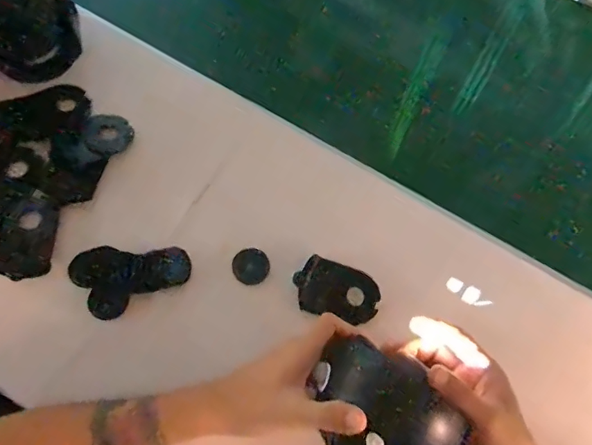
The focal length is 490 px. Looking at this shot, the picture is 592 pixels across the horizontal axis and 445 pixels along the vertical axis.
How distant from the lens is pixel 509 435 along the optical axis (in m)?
0.380

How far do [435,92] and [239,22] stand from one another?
1.270 feet

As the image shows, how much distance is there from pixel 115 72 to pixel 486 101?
62.7cm

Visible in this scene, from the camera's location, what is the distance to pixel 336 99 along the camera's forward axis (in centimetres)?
95.1

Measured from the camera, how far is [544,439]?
0.534 m

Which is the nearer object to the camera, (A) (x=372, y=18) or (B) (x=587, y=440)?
(B) (x=587, y=440)

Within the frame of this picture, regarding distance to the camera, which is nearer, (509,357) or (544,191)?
(509,357)

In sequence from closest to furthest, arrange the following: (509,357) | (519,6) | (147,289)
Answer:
1. (147,289)
2. (509,357)
3. (519,6)

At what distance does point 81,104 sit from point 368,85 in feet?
1.783

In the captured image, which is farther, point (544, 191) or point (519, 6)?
point (544, 191)

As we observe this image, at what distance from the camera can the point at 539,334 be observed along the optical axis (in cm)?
59.3

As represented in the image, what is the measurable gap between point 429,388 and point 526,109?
647 millimetres

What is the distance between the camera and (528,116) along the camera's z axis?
0.856 m

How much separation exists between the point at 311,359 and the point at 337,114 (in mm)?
651

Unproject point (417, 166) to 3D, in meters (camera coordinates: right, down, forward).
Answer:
(0.239, -0.109, 0.966)

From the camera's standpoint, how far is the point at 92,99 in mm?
569

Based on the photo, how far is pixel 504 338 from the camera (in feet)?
2.003

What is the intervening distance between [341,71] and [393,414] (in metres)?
0.687

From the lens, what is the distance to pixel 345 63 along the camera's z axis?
0.914 m

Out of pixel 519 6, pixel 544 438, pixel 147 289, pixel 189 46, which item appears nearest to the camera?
pixel 147 289

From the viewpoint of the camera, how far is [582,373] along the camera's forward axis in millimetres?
545

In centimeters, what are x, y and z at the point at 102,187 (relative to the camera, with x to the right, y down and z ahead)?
(-21.1, -3.8, 53.5)

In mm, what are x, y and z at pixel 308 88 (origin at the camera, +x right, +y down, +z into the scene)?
(24, -259, 950)
